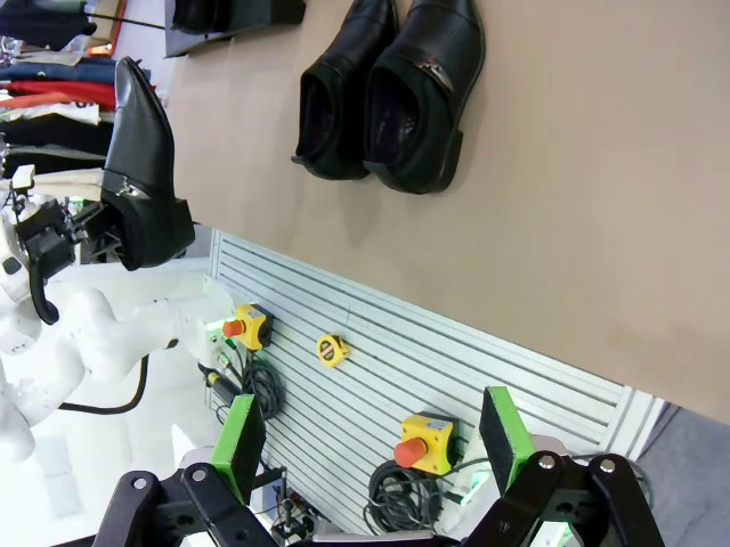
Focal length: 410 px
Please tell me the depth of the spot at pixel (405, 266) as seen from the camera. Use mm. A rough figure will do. The camera is 491 mm from the spot at pixel (405, 266).
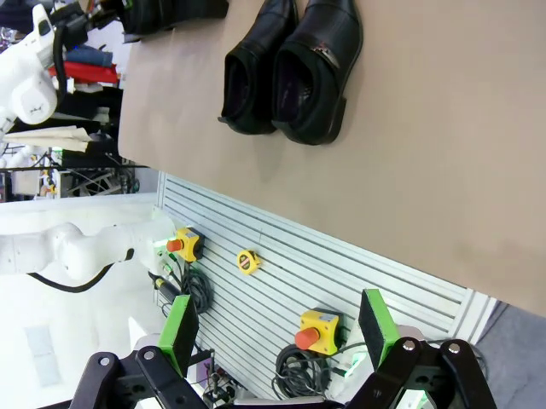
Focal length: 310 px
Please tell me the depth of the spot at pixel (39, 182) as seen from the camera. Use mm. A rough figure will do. The camera is 2981 mm from the spot at pixel (39, 182).
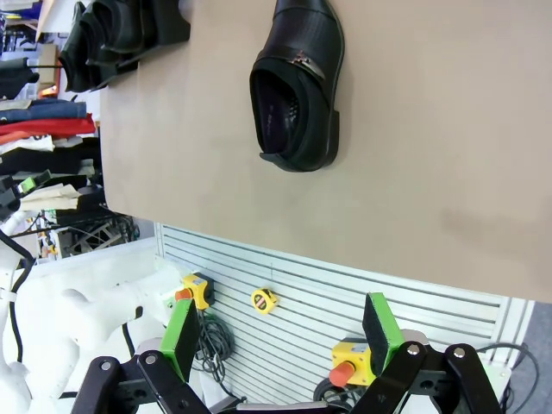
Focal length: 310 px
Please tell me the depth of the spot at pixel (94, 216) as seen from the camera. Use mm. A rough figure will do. The camera is 2709 mm from the spot at pixel (94, 216).
